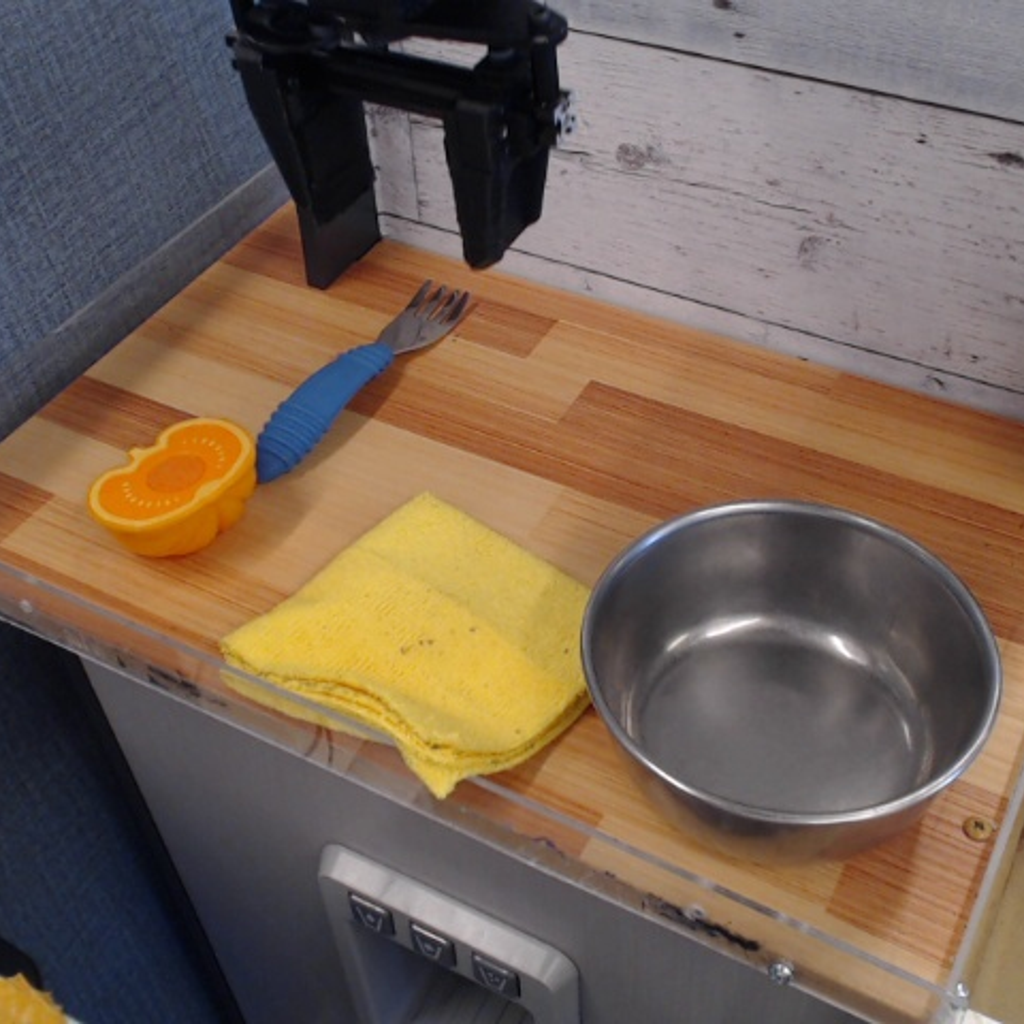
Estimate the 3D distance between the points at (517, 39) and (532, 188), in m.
0.055
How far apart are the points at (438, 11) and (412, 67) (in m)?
0.023
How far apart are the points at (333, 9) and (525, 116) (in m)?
0.053
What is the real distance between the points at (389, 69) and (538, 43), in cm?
5.0
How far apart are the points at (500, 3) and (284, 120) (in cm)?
7.1
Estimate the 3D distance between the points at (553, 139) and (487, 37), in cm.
2.9
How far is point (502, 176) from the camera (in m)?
0.316
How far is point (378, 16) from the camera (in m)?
0.304
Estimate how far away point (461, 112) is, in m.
0.306
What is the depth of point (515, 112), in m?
0.310
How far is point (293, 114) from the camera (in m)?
0.341
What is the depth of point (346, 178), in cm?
36.8
